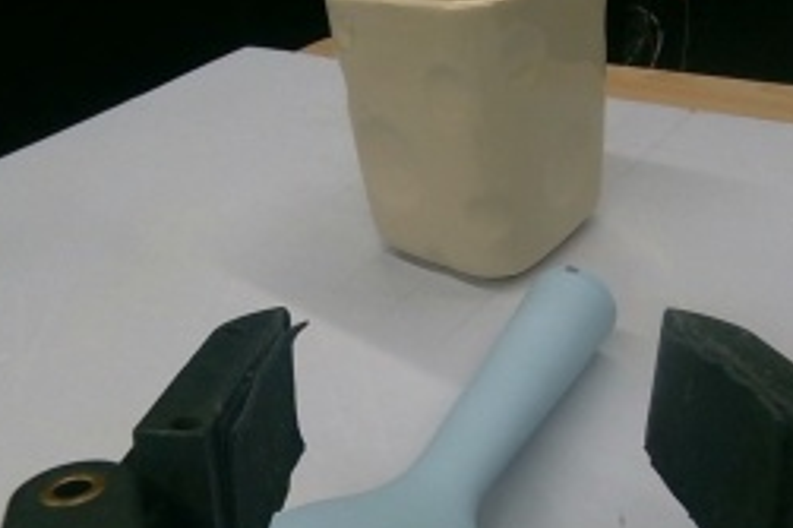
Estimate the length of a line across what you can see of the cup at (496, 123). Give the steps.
Physical size ≈ 9.6 cm
Opposite edges: (352, 123), (601, 123)
Size in the image = 601 - 352 = 249 px
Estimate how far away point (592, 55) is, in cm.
24.8
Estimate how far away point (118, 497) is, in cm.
6.7
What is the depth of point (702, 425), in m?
0.089
